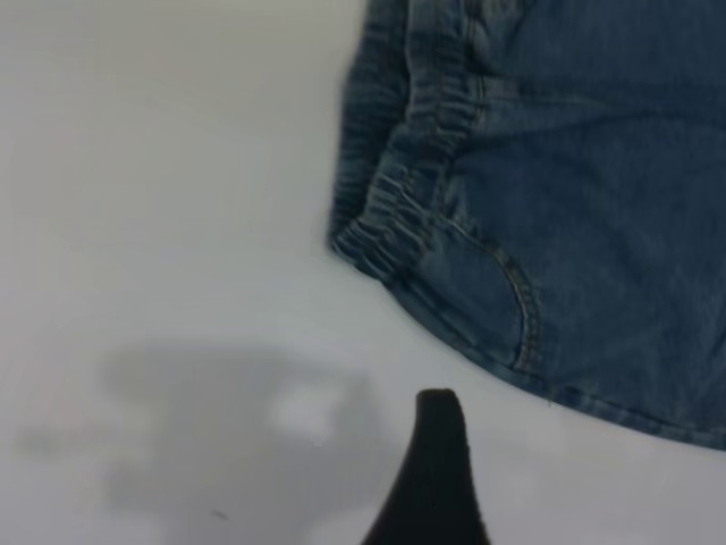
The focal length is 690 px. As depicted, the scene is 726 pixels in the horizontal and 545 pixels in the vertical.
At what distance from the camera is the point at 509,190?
0.402 m

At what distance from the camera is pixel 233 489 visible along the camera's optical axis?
35.8 centimetres

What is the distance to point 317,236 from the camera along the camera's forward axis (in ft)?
1.312

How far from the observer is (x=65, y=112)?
1.252ft

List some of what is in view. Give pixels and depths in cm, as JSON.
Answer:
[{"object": "waistband", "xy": [413, 169], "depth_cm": 38.7}]

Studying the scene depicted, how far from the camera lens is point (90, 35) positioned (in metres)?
0.392

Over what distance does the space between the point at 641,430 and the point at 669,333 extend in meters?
0.061

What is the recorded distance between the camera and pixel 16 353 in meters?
0.351

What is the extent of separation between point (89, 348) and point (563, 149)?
0.285m

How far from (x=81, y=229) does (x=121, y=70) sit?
9.4 cm

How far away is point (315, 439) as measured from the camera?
0.373 metres

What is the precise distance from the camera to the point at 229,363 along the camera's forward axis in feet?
1.224

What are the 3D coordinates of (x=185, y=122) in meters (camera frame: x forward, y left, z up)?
(0.397, 0.105, 0.090)

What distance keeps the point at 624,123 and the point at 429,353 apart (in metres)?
0.181

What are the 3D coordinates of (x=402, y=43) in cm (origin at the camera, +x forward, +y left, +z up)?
(40.0, -1.8, 13.6)
